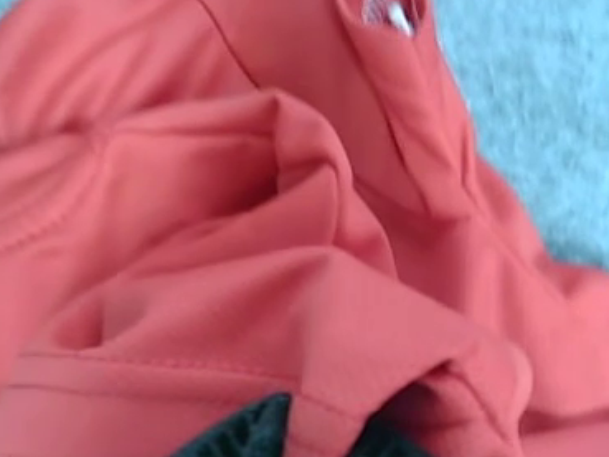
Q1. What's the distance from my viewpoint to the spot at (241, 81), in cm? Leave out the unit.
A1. 18.8

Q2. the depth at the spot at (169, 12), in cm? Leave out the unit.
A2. 19.3

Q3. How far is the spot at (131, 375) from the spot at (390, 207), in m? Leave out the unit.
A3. 0.066

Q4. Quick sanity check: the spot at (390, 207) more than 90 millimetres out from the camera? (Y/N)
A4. Y

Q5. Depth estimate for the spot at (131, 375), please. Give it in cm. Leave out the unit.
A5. 13.8

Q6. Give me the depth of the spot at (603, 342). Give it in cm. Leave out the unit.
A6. 15.2

